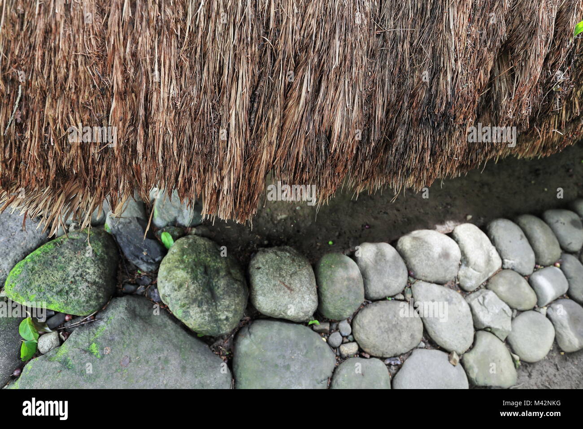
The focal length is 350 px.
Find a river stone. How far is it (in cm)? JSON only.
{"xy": [128, 353], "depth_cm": 75.9}
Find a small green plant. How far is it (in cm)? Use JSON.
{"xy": [28, 339], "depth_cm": 73.9}
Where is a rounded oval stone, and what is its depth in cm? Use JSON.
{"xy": [280, 357], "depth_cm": 83.2}
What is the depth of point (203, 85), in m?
0.609
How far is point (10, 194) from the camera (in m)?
0.633
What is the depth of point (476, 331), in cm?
97.3
